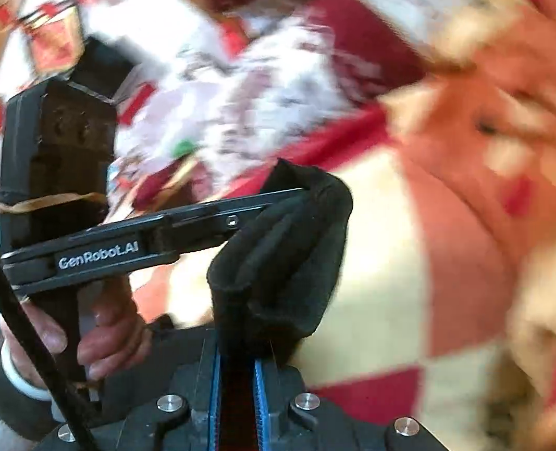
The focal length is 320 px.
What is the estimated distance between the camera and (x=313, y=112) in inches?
19.85

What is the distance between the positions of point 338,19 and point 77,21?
7.530 feet

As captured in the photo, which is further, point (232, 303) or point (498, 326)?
point (498, 326)

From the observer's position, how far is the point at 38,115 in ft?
0.405

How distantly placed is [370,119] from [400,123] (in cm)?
4.5

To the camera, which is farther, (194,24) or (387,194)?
(194,24)

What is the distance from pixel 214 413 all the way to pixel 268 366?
27 millimetres

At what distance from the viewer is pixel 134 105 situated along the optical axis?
2186 mm

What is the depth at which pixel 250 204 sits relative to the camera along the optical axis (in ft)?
0.488

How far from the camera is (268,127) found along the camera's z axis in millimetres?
551

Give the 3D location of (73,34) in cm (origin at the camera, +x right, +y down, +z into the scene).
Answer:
(-145.1, -152.9, 175.3)

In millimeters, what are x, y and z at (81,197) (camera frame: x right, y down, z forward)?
(-115, -19, 164)

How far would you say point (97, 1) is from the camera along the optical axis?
1607 millimetres

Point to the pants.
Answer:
[279, 264]

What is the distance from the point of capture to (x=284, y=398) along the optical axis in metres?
0.079

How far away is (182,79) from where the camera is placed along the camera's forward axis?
2.051 meters

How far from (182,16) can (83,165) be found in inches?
84.00

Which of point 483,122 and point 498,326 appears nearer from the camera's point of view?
point 498,326
